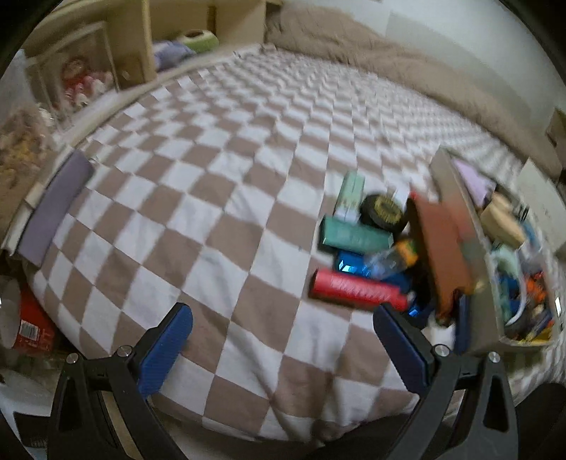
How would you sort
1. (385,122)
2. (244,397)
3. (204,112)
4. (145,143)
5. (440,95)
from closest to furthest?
(244,397) → (145,143) → (204,112) → (385,122) → (440,95)

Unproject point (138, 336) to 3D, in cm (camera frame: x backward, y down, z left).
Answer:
(-11.4, 6.3, 9.6)

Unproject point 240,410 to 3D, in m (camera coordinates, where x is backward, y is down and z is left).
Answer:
(-0.105, 0.105, 0.025)

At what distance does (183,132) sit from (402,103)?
61.6cm

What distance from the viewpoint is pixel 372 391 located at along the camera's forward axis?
11.5 cm

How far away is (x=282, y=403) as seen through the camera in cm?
10.9

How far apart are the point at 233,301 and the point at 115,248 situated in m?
0.111

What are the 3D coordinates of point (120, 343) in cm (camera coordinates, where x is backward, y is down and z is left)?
(-11.0, 7.0, 11.3)

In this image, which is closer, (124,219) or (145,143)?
(124,219)

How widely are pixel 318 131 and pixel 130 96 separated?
379mm

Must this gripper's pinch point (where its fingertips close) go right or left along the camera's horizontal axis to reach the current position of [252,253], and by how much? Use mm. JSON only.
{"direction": "left", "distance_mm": 20}

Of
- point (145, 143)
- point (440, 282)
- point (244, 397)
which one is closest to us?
point (244, 397)

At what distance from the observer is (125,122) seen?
0.247 meters

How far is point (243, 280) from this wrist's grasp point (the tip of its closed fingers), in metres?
0.030

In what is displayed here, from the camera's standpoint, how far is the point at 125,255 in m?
0.140

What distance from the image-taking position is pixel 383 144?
0.994 ft

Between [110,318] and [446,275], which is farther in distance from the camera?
[446,275]

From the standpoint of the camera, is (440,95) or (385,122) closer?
(385,122)

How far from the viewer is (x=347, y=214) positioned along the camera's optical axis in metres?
0.184

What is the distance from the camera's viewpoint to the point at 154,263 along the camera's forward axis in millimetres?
140

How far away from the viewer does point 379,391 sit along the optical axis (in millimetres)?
115

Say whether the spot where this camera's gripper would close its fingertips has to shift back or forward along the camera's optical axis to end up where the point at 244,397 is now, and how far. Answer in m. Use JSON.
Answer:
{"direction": "back", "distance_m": 0.022}

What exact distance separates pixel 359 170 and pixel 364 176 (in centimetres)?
1.1

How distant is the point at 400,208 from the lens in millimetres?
191

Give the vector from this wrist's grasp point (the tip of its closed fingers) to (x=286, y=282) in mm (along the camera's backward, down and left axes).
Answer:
(-17, -8, -4)

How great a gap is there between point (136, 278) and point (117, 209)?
0.265ft

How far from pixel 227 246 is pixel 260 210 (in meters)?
0.044
